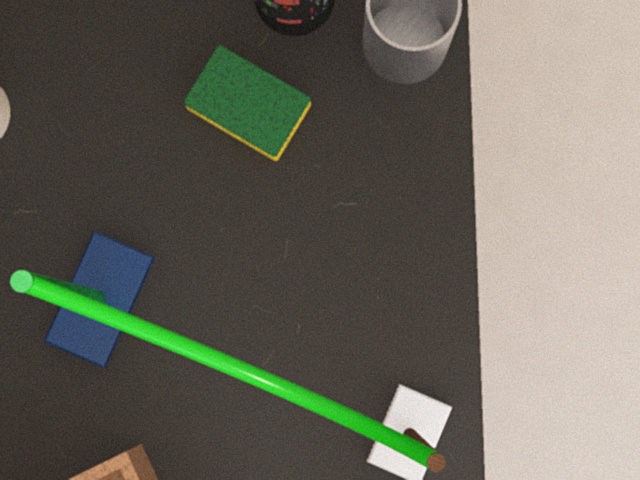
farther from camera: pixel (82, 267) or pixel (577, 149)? pixel (577, 149)
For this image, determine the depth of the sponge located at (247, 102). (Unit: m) 1.00m
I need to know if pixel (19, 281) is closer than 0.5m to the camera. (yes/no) no
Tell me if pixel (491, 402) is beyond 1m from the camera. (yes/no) yes
